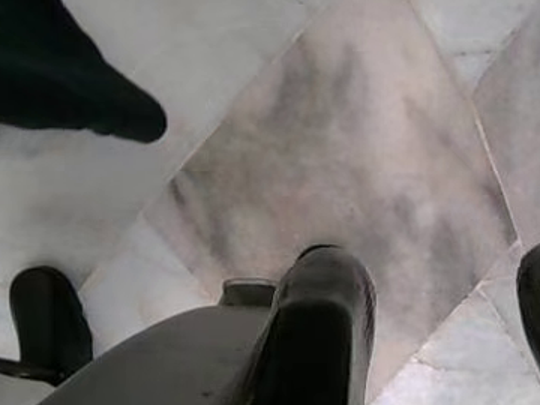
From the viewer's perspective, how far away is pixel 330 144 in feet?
2.000

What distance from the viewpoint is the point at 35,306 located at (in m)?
0.608

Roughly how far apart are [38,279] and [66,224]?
61 millimetres

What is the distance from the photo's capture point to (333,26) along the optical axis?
613mm

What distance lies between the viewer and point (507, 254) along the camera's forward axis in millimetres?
579

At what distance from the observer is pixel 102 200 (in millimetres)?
639

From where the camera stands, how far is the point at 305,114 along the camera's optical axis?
2.015ft

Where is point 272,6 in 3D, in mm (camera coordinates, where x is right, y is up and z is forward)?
(4, 193, 623)

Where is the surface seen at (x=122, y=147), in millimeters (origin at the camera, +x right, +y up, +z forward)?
(-144, 53, 637)

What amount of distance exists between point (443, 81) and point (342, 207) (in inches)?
6.27

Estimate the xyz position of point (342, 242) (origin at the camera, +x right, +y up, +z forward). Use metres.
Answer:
(0.073, -0.040, 0.605)

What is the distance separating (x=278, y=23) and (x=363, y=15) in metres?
0.085

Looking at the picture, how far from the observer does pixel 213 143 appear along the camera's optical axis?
24.65 inches

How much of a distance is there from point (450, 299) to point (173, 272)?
0.914ft

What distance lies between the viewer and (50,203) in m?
0.646

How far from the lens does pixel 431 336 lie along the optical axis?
58.9cm

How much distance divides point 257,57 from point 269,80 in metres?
0.025

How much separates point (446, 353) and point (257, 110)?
30.6cm
